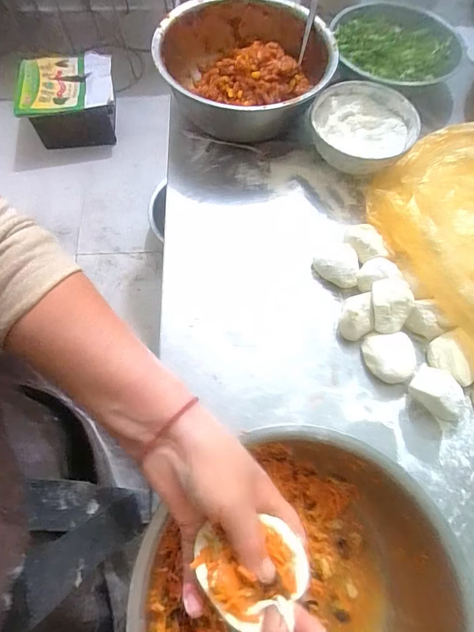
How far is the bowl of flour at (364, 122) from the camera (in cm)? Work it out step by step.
Endpoints: (309, 127), (421, 127)
Actual span ≈ 15.6 cm
Apparent span = 421 − 309 = 112 px
Focal length ≈ 390 px
Distance from the camera = focal length × actual span ÷ apparent span = 390 × 15.6 ÷ 112 = 54.3 cm
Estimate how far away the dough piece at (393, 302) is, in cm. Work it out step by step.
Endpoints: (393, 278), (393, 333)
Actual span ≈ 6.2 cm
Apparent span = 333 − 278 = 55 px
Distance from the camera = focal length × actual span ÷ apparent span = 390 × 6.2 ÷ 55 = 44.0 cm
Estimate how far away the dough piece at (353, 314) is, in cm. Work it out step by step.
Endpoints: (355, 295), (355, 342)
Actual span ≈ 5.4 cm
Apparent span = 342 − 295 = 47 px
Distance from the camera = focal length × actual span ÷ apparent span = 390 × 5.4 ÷ 47 = 44.8 cm
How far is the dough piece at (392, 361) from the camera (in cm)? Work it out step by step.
Endpoints: (362, 357), (416, 357)
Actual span ≈ 6.0 cm
Apparent span = 416 − 362 = 54 px
Distance from the camera = focal length × actual span ÷ apparent span = 390 × 6.0 ÷ 54 = 43.3 cm
